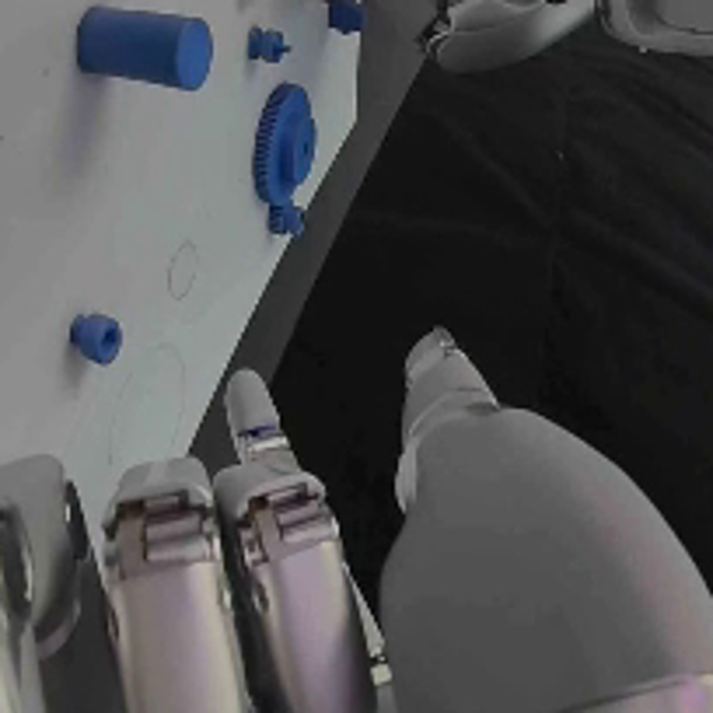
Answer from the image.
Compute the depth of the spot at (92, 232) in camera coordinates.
It's 0.144 meters away.

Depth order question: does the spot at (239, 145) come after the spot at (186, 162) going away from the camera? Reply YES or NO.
YES

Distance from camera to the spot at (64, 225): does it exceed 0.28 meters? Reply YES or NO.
NO

